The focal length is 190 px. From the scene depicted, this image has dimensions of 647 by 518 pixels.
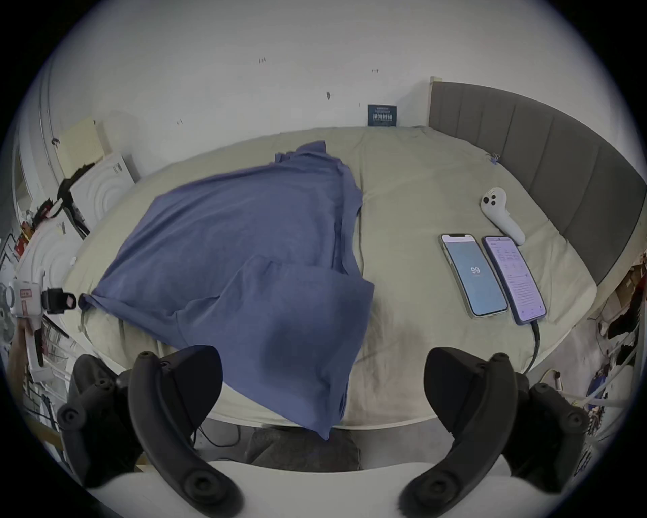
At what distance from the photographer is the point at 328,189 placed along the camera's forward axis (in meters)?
0.372

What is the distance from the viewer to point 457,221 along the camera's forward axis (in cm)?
28.9

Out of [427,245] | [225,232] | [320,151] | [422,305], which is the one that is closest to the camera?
[422,305]

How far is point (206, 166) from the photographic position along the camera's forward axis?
0.646m

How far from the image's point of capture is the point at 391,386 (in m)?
0.152

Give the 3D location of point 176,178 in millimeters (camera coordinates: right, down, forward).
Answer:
(-643, -350, 624)

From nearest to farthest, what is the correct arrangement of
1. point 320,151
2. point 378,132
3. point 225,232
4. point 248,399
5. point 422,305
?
1. point 248,399
2. point 422,305
3. point 225,232
4. point 320,151
5. point 378,132

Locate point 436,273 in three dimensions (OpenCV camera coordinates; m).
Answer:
(0.152, 0.019, 0.229)

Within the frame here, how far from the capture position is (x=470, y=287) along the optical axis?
0.205 meters

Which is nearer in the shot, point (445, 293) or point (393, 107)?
point (445, 293)

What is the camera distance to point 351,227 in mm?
288

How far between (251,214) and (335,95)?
98.3 cm

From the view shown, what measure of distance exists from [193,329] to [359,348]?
0.210 metres

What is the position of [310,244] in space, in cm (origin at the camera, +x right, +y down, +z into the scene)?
(-1.9, -2.1, 27.6)

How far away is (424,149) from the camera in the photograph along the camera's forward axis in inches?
19.73

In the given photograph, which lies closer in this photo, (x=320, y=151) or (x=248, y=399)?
(x=248, y=399)

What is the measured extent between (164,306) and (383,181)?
0.468 m

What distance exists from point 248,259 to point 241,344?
120mm

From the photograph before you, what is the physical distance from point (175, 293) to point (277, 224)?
203 mm

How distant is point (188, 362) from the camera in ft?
0.220

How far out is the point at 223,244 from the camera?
0.936ft

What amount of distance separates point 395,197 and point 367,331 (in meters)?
0.261
